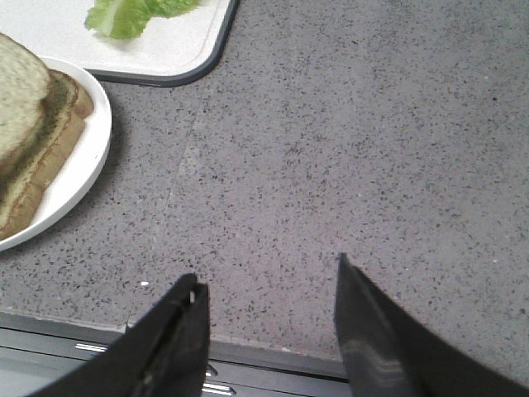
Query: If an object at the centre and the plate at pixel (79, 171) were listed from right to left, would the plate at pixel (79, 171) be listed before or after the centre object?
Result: After
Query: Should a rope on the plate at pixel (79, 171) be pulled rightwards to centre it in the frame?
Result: Yes
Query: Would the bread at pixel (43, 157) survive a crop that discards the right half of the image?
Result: Yes
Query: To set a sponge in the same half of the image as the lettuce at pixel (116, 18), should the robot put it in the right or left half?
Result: Left
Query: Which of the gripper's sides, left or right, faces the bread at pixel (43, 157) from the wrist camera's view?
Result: Left
